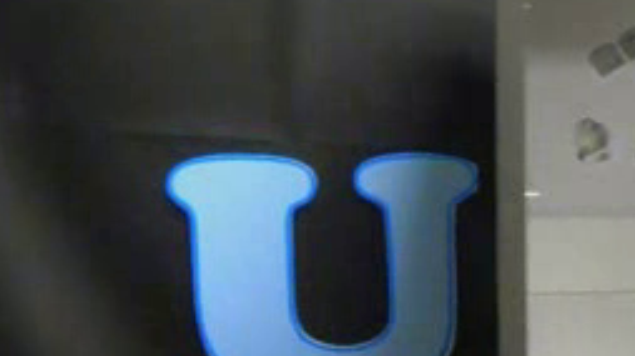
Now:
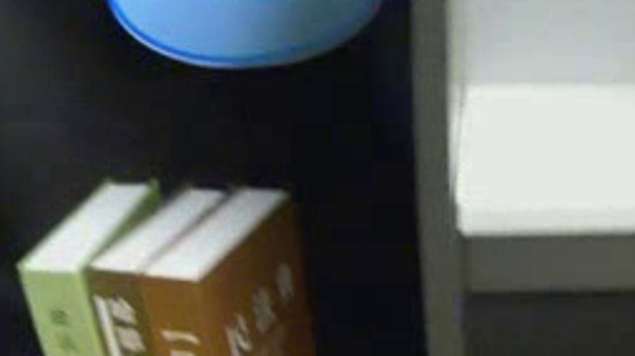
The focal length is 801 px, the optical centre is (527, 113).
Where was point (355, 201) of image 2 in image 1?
out of view
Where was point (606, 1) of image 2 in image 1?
out of view
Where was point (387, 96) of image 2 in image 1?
out of view
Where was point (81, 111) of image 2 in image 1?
out of view
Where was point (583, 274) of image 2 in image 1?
out of view
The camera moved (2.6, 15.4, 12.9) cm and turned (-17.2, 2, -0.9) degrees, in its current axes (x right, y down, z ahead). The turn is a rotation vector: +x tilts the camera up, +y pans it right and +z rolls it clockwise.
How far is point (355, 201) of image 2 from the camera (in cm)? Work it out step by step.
In image 1: out of view, so can't triangulate
Depth by eye ≈ 78.1 cm
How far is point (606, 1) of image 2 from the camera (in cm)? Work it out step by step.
In image 1: out of view, so can't triangulate
Depth by eye ≈ 62.9 cm
